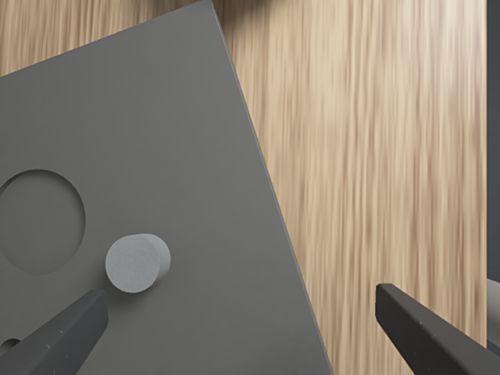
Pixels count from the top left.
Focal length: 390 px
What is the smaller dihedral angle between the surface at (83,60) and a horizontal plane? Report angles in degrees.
0 deg

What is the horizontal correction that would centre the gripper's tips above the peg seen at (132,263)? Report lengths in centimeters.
5 centimetres

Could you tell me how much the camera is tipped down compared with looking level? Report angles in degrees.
82 deg

